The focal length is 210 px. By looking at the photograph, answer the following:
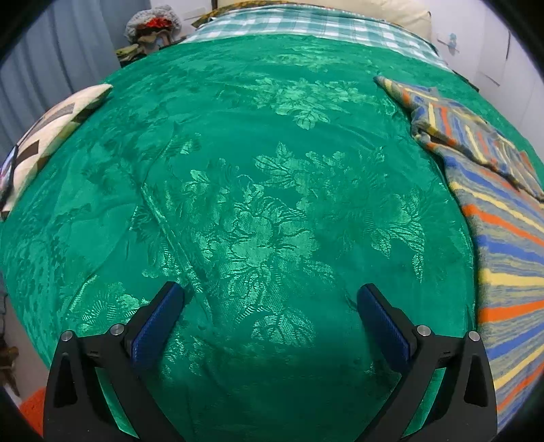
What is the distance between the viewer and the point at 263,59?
320 millimetres

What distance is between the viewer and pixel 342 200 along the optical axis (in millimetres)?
123

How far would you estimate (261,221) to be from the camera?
0.384 feet

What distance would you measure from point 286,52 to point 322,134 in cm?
37.8

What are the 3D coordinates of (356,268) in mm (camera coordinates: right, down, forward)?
(45, 22, 100)

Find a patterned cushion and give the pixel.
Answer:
(44, 136)

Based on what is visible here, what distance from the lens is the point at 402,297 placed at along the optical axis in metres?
0.089

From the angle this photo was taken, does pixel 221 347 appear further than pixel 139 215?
No

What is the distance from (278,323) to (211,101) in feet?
0.776

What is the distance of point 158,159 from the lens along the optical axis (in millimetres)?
153

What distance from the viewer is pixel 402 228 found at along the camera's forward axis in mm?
111

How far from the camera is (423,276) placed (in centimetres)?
9.3

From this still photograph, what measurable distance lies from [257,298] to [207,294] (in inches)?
0.97

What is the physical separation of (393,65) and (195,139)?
0.550 m

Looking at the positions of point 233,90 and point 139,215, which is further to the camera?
point 233,90

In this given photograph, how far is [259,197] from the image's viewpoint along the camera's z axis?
127 millimetres

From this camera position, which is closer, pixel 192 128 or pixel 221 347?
pixel 221 347

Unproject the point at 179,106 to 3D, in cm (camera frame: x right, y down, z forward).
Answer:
(-11.0, -14.4, 21.1)
